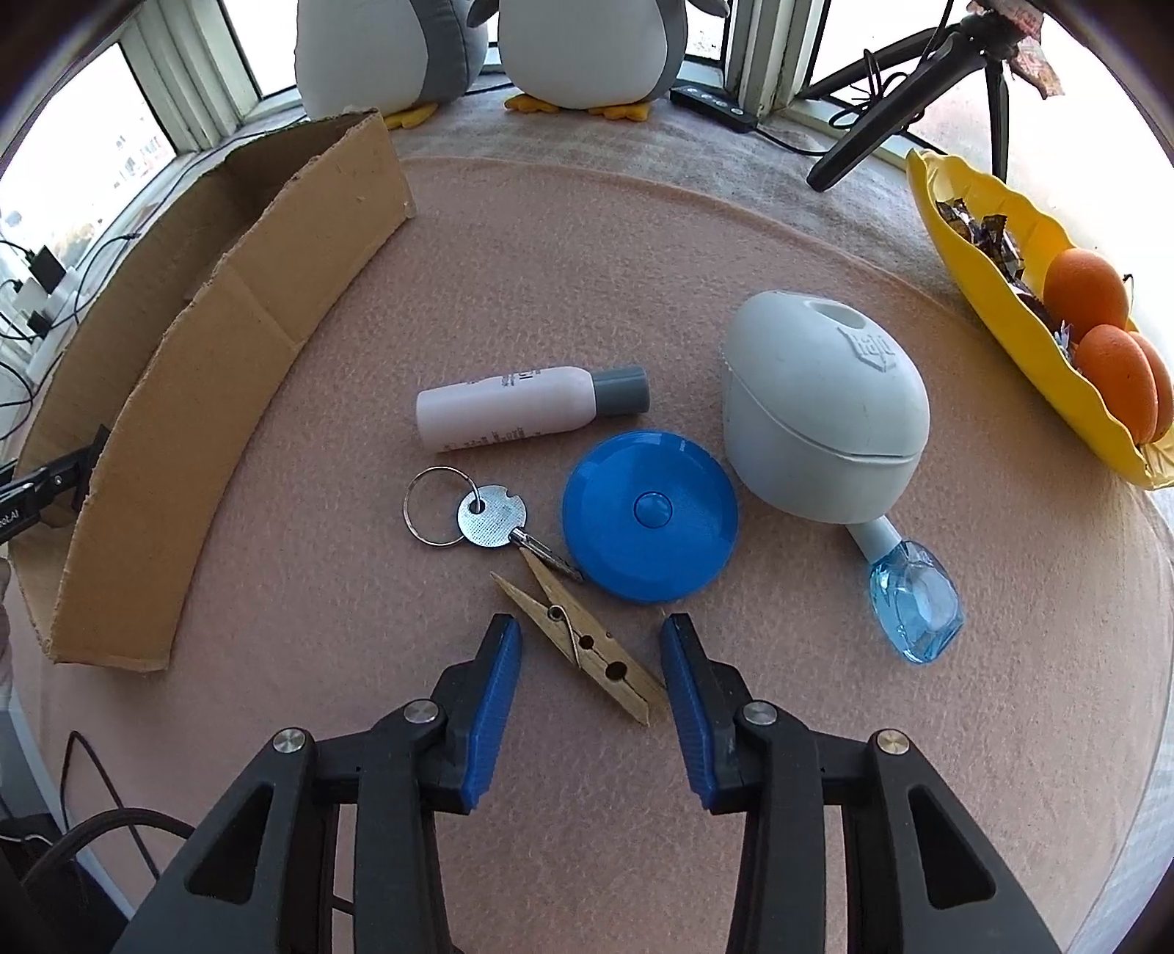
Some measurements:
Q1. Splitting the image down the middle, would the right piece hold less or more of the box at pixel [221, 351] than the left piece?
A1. less

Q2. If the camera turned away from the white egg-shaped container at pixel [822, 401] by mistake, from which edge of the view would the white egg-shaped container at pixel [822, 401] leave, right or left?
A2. right

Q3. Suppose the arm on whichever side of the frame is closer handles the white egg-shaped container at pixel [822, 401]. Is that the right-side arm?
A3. yes

